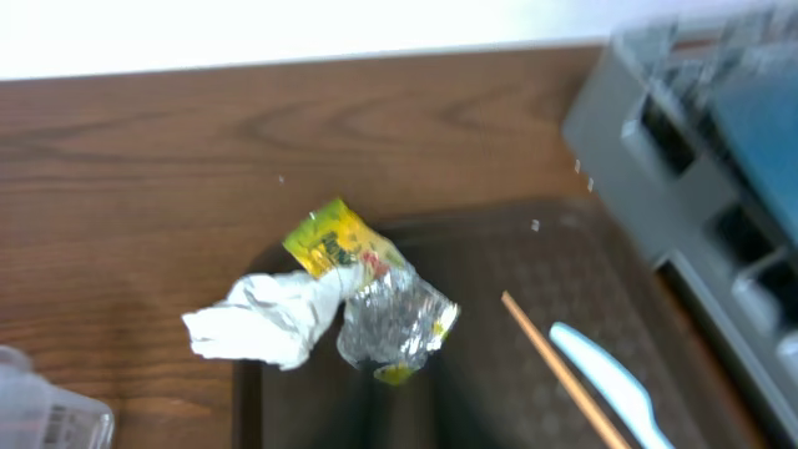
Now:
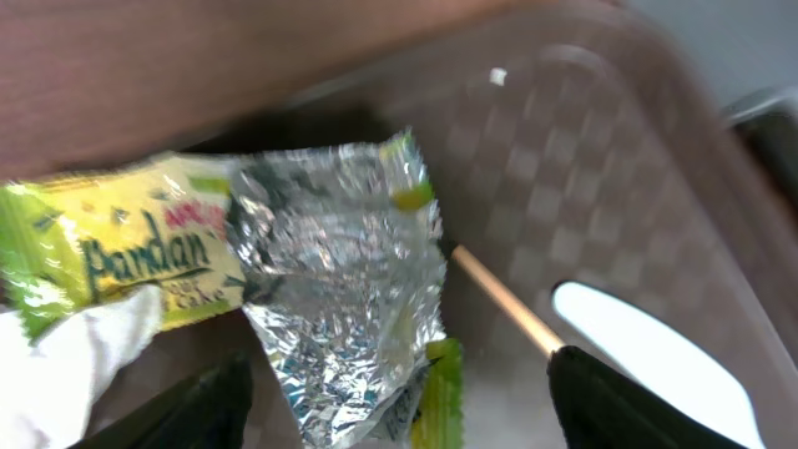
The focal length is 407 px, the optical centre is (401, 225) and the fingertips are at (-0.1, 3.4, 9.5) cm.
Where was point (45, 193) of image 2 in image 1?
[345, 216]
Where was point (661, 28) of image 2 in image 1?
[615, 217]
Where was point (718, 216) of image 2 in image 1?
[646, 314]
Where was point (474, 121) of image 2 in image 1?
[520, 244]
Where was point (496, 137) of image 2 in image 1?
[531, 254]
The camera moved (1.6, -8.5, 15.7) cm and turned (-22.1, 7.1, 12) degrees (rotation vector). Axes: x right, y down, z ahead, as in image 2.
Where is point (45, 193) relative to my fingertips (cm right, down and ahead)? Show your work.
Match in image 1: (345, 216)
Lens distortion: small
Without the rotation = (345, 216) rotated by (22.1, -7.1, -12) degrees = (267, 67)
Shift in x = 267 - 45 = 222 px
Pixels from centre = 267 - 401 = -134 px
Depth = (focal length * move right - pixels from centre * move ahead) / shift = (407 * 1.6 - (-134) * 15.7) / 222 = (651.2 - (-2103.8)) / 222 = 2755 / 222 = 12.4 cm
Right of the camera ~ -11.0 cm
Down from the camera ~ -1.0 cm
Offset = (right, down, depth) - fingertips = (-11.0, -1.0, 12.4) - (-0.1, 3.4, 9.5) = (-10.9, -4.4, 2.9) cm
If I closed now, would that point be between the fingertips? no
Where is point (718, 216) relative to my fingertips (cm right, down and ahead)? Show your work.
Match in image 1: (646, 314)
Lens distortion: small
Without the rotation = (646, 314) rotated by (22.1, -7.1, -12) degrees = (581, 110)
Shift in x = 581 - 718 = -137 px
Pixels from centre = 581 - 401 = 180 px
Depth = (focal length * move right - pixels from centre * move ahead) / shift = (407 * 1.6 - 180 * 15.7) / (-137) = (651.2 - 2826) / (-137) = -2174.8 / (-137) = 15.9 cm
Right of the camera ~ 12.6 cm
Down from the camera ~ -0.4 cm
Offset = (right, down, depth) - fingertips = (12.6, -0.4, 15.9) - (-0.1, 3.4, 9.5) = (12.7, -3.8, 6.4) cm
If I closed now, would that point be between the fingertips? no
